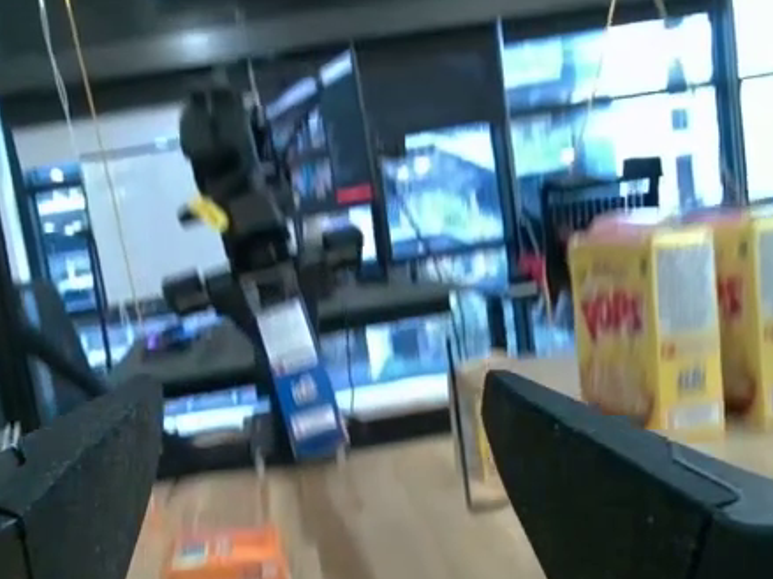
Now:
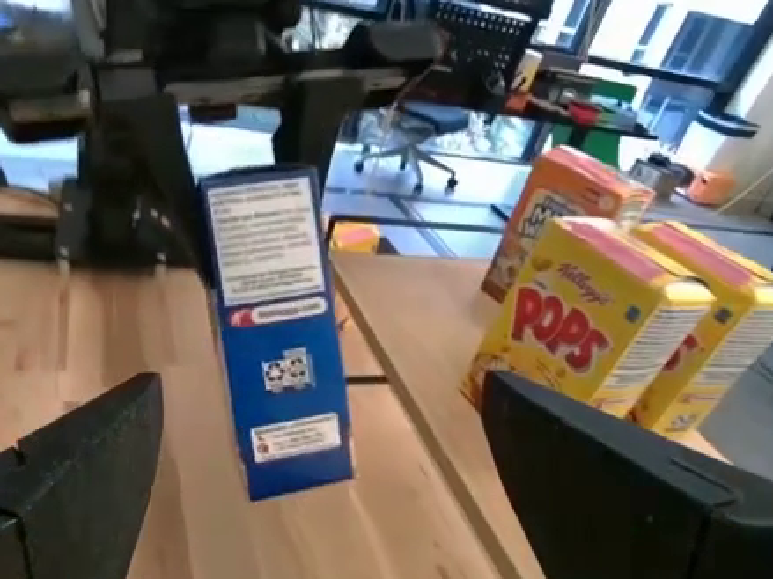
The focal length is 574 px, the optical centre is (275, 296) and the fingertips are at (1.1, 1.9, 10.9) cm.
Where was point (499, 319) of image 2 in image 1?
[579, 335]
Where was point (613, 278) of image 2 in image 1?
[621, 252]
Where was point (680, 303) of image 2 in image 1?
[671, 242]
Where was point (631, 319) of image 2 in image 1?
[644, 270]
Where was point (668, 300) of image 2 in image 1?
[656, 242]
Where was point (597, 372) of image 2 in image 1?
[649, 324]
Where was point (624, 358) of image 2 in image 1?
[658, 301]
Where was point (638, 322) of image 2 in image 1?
[649, 269]
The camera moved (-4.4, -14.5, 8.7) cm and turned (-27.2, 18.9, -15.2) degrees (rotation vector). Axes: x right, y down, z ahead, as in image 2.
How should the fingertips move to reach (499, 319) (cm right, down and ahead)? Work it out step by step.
Same point in image 1: (579, 335)
Lens distortion: small
With the camera's turn undone = (579, 335) rotated by (27.2, -18.9, 15.2) degrees = (391, 114)
Shift in y = 114 - 319 = -205 px
Pixels from centre = 114 - 296 = -182 px
Depth = (focal length * move down - pixels from centre * move ahead) / shift = (574 * (-14.5) - (-182) * 8.7) / (-205) = (-8323 - (-1583.4)) / (-205) = -6739.6 / (-205) = 32.9 cm
Right of the camera = (x - centre x) * depth / focal length = (499 - 275) * 32.9 / 574 = 12.8 cm
Down from the camera = (y - centre y) * depth / focal length = (319 - 296) * 32.9 / 574 = 1.3 cm
Offset = (right, down, depth) - fingertips = (12.8, 1.3, 32.9) - (1.1, 1.9, 10.9) = (11.7, -0.6, 22.0) cm
Between the fingers? no
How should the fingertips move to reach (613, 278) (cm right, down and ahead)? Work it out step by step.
Same point in image 1: (621, 252)
Lens distortion: small
With the camera's turn undone = (621, 252) rotated by (27.2, -18.9, 15.2) degrees = (458, 47)
Shift in y = 47 - 278 = -231 px
Pixels from centre = 47 - 296 = -249 px
Depth = (focal length * move down - pixels from centre * move ahead) / shift = (574 * (-14.5) - (-249) * 8.7) / (-231) = (-8323 - (-2166.3)) / (-231) = -6156.7 / (-231) = 26.7 cm
Right of the camera = (x - centre x) * depth / focal length = (613 - 275) * 26.7 / 574 = 15.7 cm
Down from the camera = (y - centre y) * depth / focal length = (278 - 296) * 26.7 / 574 = -0.8 cm
Offset = (right, down, depth) - fingertips = (15.7, -0.8, 26.7) - (1.1, 1.9, 10.9) = (14.6, -2.7, 15.8) cm
Between the fingers? no
